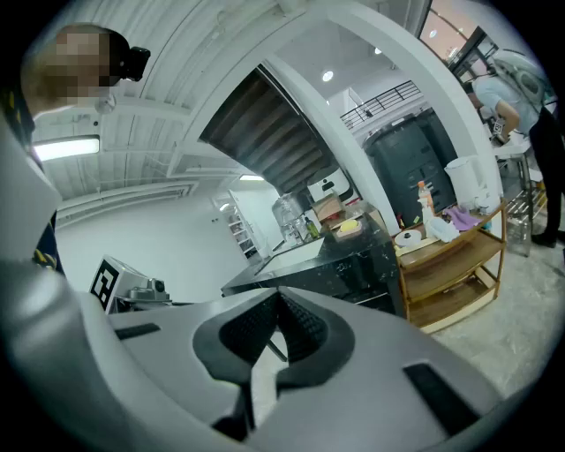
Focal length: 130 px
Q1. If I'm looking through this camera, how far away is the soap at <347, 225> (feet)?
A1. around 2.1 ft

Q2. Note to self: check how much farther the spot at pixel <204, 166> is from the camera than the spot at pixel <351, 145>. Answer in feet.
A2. around 5.0 ft

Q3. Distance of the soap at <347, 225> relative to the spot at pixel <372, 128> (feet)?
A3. around 22.6 ft

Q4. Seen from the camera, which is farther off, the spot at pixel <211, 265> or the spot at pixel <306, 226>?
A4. the spot at pixel <211, 265>

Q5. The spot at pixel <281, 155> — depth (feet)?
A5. around 7.4 ft

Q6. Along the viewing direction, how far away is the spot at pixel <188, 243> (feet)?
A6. around 7.1 ft

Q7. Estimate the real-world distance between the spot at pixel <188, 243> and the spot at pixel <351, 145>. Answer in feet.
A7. around 9.1 ft

